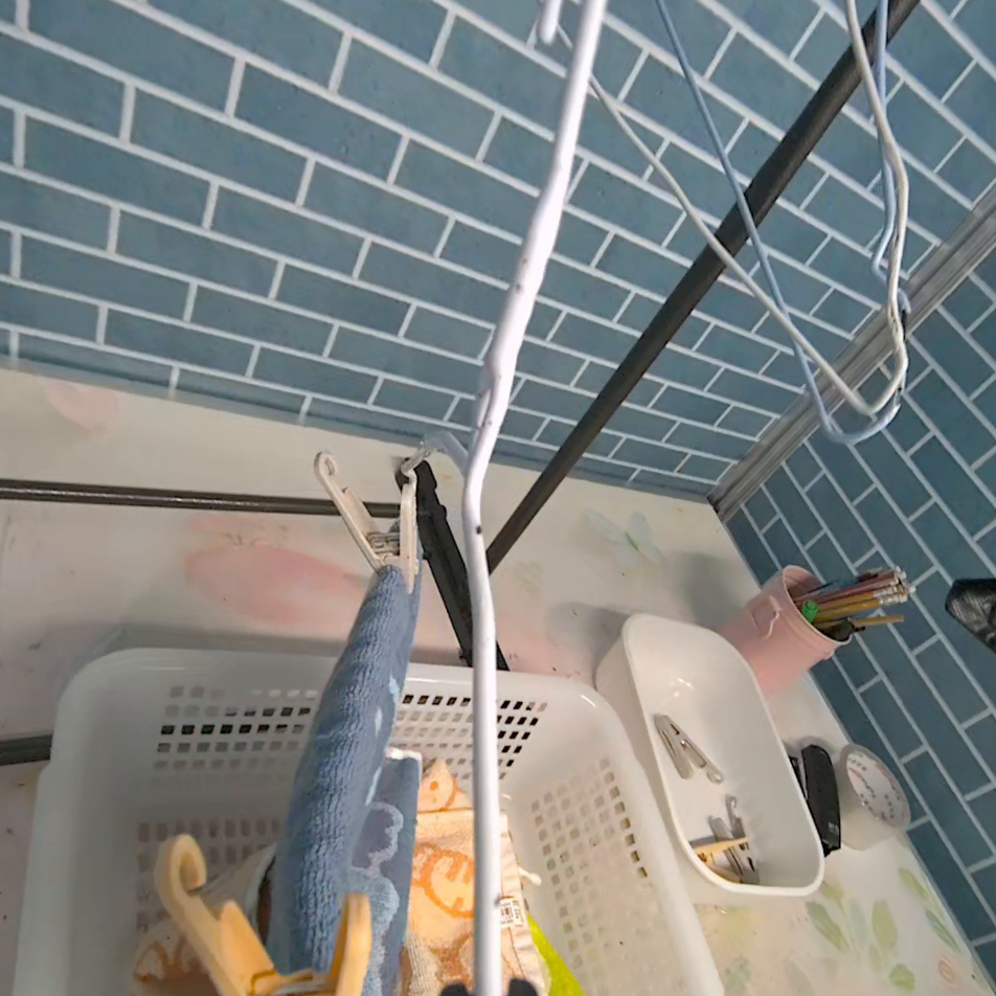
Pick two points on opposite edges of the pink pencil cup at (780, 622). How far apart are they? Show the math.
Physical size ≈ 8.9 cm
Edges: (759, 593), (813, 665)
Apparent size = √((813 - 759)² + (665 - 593)²) = 90 px
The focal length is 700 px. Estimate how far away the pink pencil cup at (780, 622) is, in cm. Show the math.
Depth = focal length · physical size / apparent size = 700 · 8.9 / 90 = 69.2 cm
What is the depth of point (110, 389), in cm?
59.3
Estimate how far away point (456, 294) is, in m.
0.659
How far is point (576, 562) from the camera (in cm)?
75.4
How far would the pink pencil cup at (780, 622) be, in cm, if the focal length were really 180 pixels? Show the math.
Depth = focal length · physical size / apparent size = 180 · 8.9 / 90 = 17.8 cm
